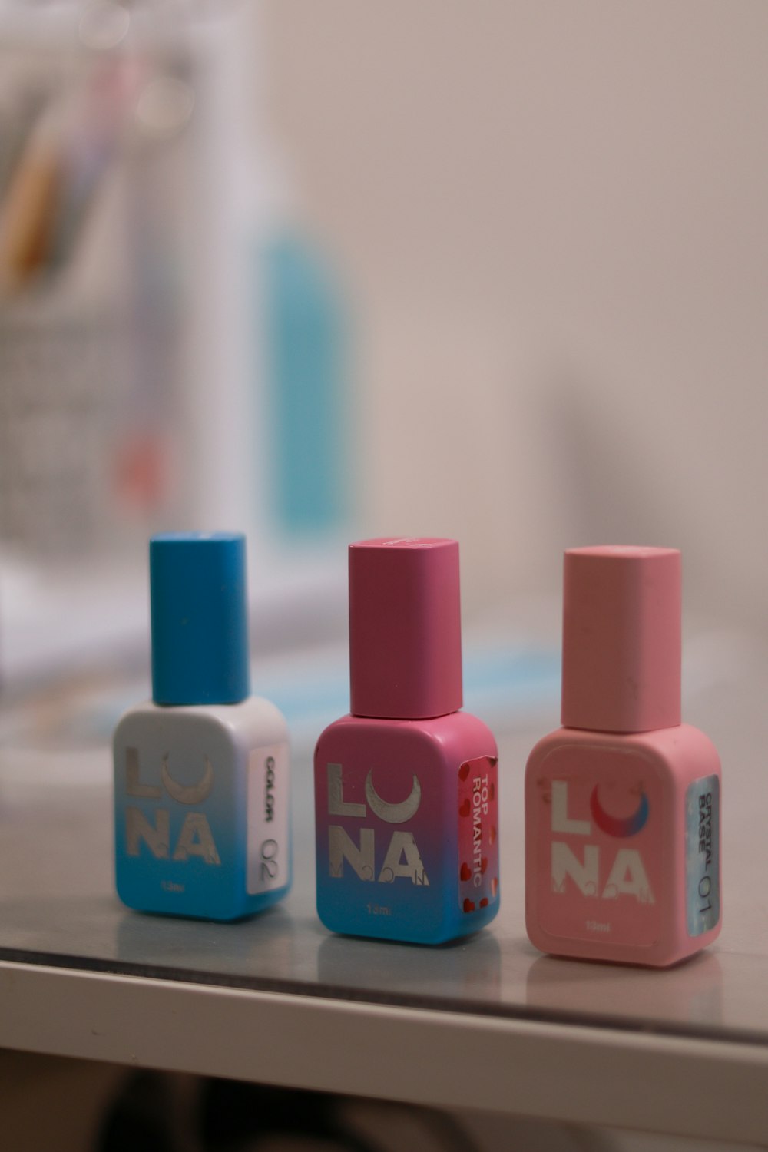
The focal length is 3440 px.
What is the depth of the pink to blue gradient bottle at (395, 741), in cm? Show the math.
Edge pixels: (401, 540), (408, 943)
Actual span ≈ 7.3 cm
Span in pixels = sqrt((408 - 401)^2 + (943 - 540)^2) = 403 px
Distance = focal length * actual span / span in pixels = 3440 * 7.3 / 403 = 62.3 cm
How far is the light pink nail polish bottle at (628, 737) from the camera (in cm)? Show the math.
Edge pixels: (623, 547), (623, 964)
Actual span ≈ 7.4 cm
Span in pixels = 964 - 547 = 417 px
Distance = focal length * actual span / span in pixels = 3440 * 7.4 / 417 = 61.0 cm
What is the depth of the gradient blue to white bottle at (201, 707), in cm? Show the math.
Edge pixels: (201, 534), (201, 920)
Actual span ≈ 7.2 cm
Span in pixels = 920 - 534 = 386 px
Distance = focal length * actual span / span in pixels = 3440 * 7.2 / 386 = 64.2 cm
